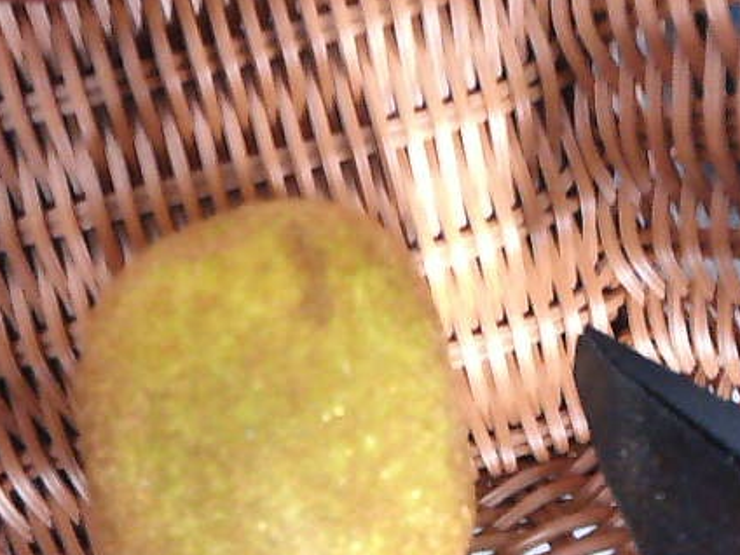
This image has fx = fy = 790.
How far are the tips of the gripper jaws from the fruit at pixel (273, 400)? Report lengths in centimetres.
About 1.9 cm straight-line.
